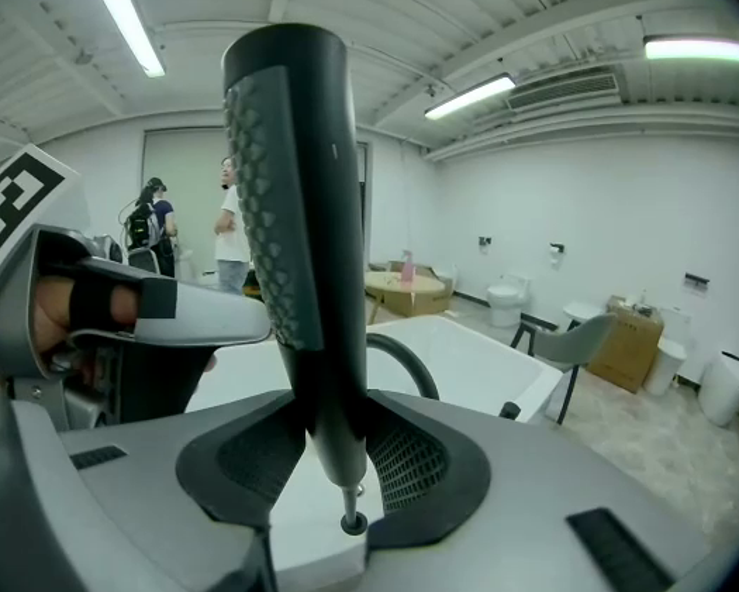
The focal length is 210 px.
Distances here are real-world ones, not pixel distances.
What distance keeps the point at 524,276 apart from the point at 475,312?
32.04 inches

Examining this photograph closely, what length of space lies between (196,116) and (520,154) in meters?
4.388

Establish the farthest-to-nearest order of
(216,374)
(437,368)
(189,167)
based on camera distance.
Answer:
(189,167), (437,368), (216,374)

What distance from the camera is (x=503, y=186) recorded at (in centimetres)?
270.1

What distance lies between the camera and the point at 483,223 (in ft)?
10.132

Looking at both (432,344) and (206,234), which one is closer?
(432,344)

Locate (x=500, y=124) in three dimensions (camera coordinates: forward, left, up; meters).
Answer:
(2.186, -1.840, 2.249)

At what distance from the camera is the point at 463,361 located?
0.988 m

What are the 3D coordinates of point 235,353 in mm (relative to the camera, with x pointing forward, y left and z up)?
(696, 496, -222)

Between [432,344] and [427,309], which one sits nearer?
[432,344]

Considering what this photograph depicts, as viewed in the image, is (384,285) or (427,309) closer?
(384,285)

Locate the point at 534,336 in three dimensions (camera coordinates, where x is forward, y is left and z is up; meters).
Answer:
(0.896, -0.785, -0.195)

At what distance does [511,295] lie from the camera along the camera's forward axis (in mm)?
2395

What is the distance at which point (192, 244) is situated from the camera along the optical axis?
2.160 metres

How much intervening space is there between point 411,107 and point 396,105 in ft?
1.030

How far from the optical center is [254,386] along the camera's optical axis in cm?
73.5

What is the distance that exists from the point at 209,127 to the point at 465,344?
360.7 centimetres

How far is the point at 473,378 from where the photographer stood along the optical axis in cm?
92.5

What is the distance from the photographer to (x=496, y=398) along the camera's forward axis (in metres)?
0.817

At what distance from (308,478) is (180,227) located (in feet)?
9.978

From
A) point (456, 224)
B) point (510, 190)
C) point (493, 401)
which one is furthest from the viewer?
point (456, 224)

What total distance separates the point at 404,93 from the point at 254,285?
9.302 feet

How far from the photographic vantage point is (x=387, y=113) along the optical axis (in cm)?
229.0
